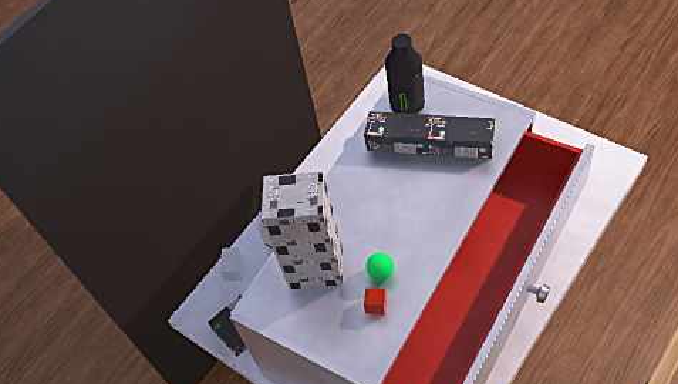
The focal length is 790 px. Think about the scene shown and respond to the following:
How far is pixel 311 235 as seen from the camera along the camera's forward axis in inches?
39.52

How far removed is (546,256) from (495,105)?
0.828 ft

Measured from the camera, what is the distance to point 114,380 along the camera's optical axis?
2.268 m

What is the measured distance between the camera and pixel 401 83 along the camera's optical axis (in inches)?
47.66

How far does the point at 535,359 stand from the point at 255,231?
1.035m

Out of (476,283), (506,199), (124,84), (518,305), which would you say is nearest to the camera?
(518,305)

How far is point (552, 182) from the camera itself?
4.245 feet

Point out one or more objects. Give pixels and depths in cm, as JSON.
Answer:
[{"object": "ball", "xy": [380, 266], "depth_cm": 108.3}, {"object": "box", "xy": [303, 229], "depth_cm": 99.2}, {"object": "block", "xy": [232, 263], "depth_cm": 139.1}]

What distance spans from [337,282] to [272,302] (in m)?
0.098

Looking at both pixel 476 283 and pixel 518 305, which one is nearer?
pixel 518 305

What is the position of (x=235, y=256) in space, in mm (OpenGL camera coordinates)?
(-185, -115, -1398)

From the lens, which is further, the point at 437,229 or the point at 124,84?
the point at 124,84

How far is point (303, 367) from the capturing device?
1.110 meters

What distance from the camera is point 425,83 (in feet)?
4.296

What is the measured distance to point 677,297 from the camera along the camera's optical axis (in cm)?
218.8

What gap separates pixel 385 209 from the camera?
1179 millimetres

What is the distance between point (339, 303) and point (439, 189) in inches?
9.28

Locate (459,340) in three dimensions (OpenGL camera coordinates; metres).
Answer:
(0.178, -0.218, -1.161)
